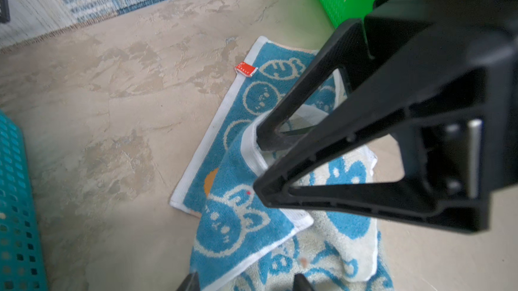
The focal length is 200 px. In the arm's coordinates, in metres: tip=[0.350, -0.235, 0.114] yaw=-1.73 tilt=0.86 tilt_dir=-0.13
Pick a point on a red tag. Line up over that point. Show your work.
Red tag: at (244, 68)
Going straight down, the gripper lands at: (246, 256)
Offset right in the picture ≈ -0.002 m
Offset up in the picture ≈ 0.210 m
Picture right, in the arm's axes = (cos(yaw), sin(yaw)) = (cos(-1.73), sin(-1.73)) = (-0.159, -0.987)
Picture up, in the arm's axes = (-sin(yaw), cos(yaw)) = (0.987, -0.159)
Move = offset right * picture right + offset up * picture up = -0.002 * (-0.159, -0.987) + 0.210 * (0.987, -0.159) = (0.208, -0.031) m
New position = tip + move = (0.350, -0.235) + (0.208, -0.031) = (0.558, -0.266) m
Length of the move = sqrt(0.208^2 + (-0.031)^2) = 0.210 m
Lined up to begin with (within 0.02 m)? 0.210 >= 0.02, so no
